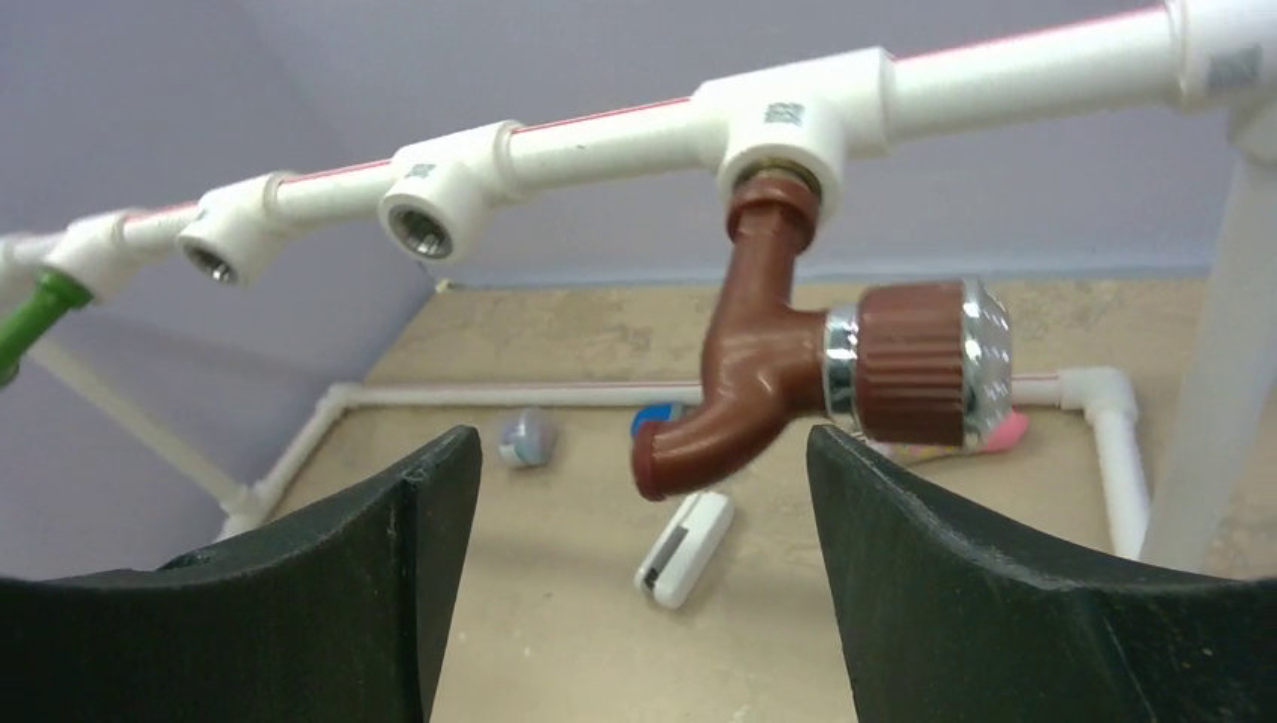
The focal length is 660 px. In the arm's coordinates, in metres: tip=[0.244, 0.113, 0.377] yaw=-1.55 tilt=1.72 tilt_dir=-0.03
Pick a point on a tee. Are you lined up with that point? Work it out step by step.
Tee: pixel (783, 124)
Going straight down, the gripper lands at: (650, 452)
Offset right in the image ≈ 0.051 m
Offset up in the image ≈ 0.091 m
Image right, in the arm's axes = (cos(yaw), sin(yaw)) = (cos(-1.55), sin(-1.55)) = (0.021, -1.000)
Image up, in the arm's axes = (-sin(yaw), cos(yaw)) = (1.000, 0.021)
Move = offset right · image right + offset up · image up = 0.051 · (0.021, -1.000) + 0.091 · (1.000, 0.021) = (0.092, -0.049) m
Goal = tip + move = (0.244, 0.113) + (0.092, -0.049) = (0.336, 0.064) m
Distance to move = √(0.092² + (-0.049)²) = 0.104 m
Lined up (within 0.02 m)? 0.104 ≥ 0.02, so no
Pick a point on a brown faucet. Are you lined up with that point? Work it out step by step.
Brown faucet: pixel (761, 362)
Going straight down, the gripper lands at: (650, 452)
Offset right in the image ≈ 0.029 m
Offset up in the image ≈ 0.016 m
Image right, in the arm's axes = (cos(yaw), sin(yaw)) = (cos(-1.55), sin(-1.55)) = (0.021, -1.000)
Image up, in the arm's axes = (-sin(yaw), cos(yaw)) = (1.000, 0.021)
Move = offset right · image right + offset up · image up = 0.029 · (0.021, -1.000) + 0.016 · (1.000, 0.021) = (0.017, -0.029) m
Goal = tip + move = (0.244, 0.113) + (0.017, -0.029) = (0.261, 0.084) m
Distance to move = √(0.017² + (-0.029)²) = 0.034 m
Lined up (within 0.02 m)? 0.034 ≥ 0.02, so no
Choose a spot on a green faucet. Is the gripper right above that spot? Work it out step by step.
Green faucet: pixel (36, 312)
Going straight down, the gripper lands at: (650, 452)
Offset right in the image ≈ -0.380 m
Offset up in the image ≈ 0.205 m
Image right, in the arm's axes = (cos(yaw), sin(yaw)) = (cos(-1.55), sin(-1.55)) = (0.021, -1.000)
Image up, in the arm's axes = (-sin(yaw), cos(yaw)) = (1.000, 0.021)
Move = offset right · image right + offset up · image up = -0.380 · (0.021, -1.000) + 0.205 · (1.000, 0.021) = (0.197, 0.384) m
Goal = tip + move = (0.244, 0.113) + (0.197, 0.384) = (0.441, 0.497) m
Distance to move = √(0.197² + 0.384²) = 0.432 m
Lined up (within 0.02 m)? 0.432 ≥ 0.02, so no
